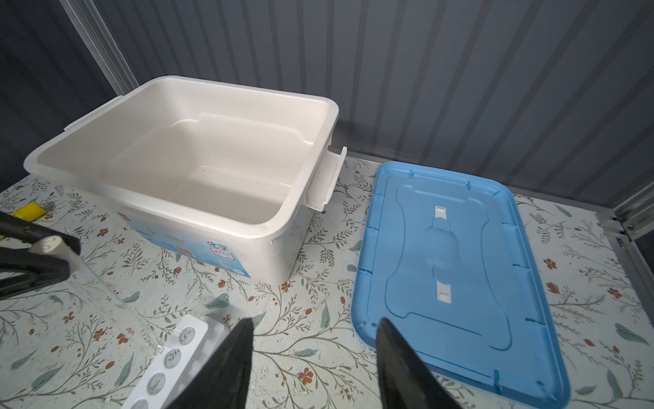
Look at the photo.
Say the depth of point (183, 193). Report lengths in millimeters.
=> 457 millimeters.
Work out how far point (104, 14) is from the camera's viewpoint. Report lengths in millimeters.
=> 549 millimeters.
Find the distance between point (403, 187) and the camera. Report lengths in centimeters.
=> 44.8 centimeters.
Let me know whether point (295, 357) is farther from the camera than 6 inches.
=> Yes.
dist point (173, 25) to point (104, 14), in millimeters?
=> 209 millimeters.
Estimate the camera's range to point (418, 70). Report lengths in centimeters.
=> 39.8 centimeters.
